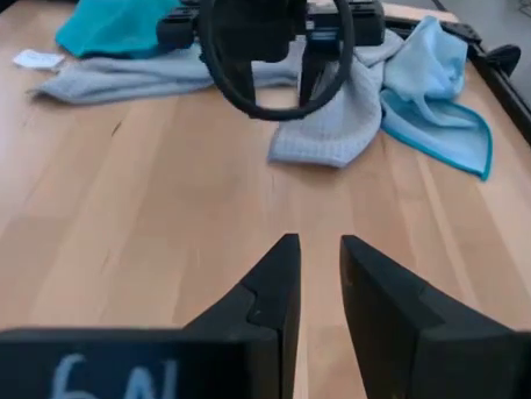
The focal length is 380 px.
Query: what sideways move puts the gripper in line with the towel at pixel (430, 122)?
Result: 168 mm to the right.
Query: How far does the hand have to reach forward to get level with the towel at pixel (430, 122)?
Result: Roughly 355 mm.
